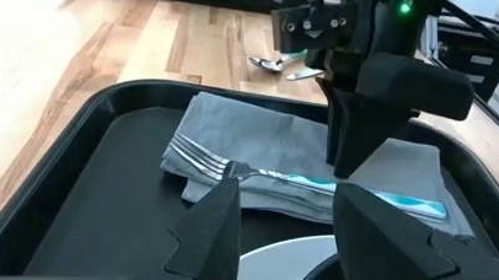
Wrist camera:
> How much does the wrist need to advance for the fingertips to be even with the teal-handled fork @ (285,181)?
183 mm
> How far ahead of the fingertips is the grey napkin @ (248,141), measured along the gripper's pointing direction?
230 mm
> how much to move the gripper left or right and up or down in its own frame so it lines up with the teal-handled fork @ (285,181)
Right 16 mm; down 93 mm
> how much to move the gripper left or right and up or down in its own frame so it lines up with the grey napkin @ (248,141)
Left 13 mm; down 79 mm
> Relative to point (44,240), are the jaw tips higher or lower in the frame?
Higher
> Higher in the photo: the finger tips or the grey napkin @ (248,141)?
The grey napkin @ (248,141)
